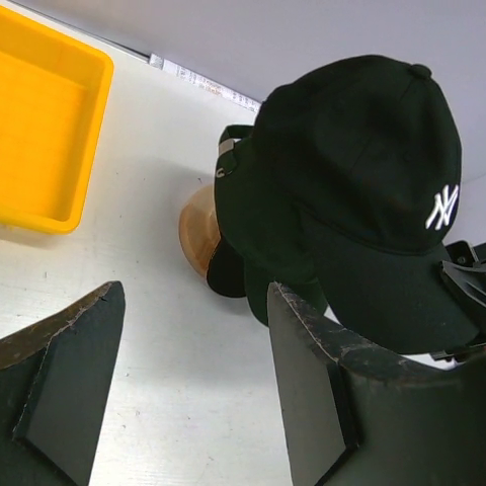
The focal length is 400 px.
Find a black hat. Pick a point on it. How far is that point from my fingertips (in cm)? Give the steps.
Where the fingertips would meet: at (194, 291), depth ≈ 14.9 cm
Black hat: at (356, 139), depth ≈ 29.1 cm
Forward = object depth − fingertip depth = 29.1 − 14.9 = 14.2 cm
Right of the fingertips ≈ 11.4 cm
Down from the fingertips ≈ -9.6 cm
Straight-line distance = √(forward² + right² + down²) = √(14.2² + 11.4² + (-9.6)²) = 20.6 cm
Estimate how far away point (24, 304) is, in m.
0.43
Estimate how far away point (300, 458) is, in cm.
9.6
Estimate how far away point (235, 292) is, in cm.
55.4
